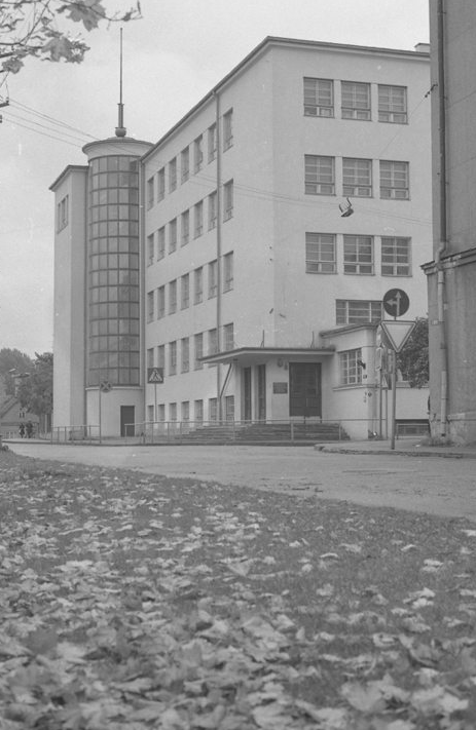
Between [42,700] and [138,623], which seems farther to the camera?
[138,623]

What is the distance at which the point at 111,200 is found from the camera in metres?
66.3

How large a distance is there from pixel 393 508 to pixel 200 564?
3621 millimetres

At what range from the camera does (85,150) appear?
222 feet

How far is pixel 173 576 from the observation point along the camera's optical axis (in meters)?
5.40

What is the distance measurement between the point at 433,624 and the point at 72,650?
4.76 feet

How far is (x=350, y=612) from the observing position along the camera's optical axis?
4.33 metres

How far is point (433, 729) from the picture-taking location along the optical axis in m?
2.83

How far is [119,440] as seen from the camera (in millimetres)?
51676

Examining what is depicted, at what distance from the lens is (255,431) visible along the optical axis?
1650 inches

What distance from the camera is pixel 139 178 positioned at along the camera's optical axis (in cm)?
6639

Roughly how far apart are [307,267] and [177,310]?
13767mm

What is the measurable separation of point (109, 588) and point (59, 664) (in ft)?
4.99

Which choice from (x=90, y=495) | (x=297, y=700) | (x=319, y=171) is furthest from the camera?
(x=319, y=171)

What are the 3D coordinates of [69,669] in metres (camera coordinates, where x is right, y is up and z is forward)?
(-0.59, -1.08, 3.51)

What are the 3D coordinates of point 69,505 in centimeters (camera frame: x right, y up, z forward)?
(-163, -136, 962)

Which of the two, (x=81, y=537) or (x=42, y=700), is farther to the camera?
(x=81, y=537)

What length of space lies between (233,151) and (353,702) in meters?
48.3

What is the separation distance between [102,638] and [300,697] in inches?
41.5

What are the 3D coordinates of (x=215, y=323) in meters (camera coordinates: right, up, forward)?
(-1.17, 2.13, 51.42)

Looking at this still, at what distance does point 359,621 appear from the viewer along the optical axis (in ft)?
13.6

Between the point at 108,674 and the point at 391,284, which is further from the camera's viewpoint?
the point at 391,284

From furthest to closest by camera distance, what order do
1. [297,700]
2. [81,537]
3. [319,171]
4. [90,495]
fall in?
[319,171] > [90,495] > [81,537] > [297,700]
